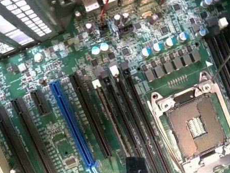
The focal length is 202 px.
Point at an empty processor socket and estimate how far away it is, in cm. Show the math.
Pixel: (197, 129)
Endpoints: (186, 102), (207, 152)
Apparent span = √((207 − 186)² + (152 − 102)²) = 54 px
Physical span ≈ 5.8 cm
Depth = focal length × physical span ÷ apparent span = 202 × 5.8 ÷ 54 = 21.7 cm
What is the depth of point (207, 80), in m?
0.21
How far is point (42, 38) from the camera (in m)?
0.20
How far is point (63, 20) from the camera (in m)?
0.20
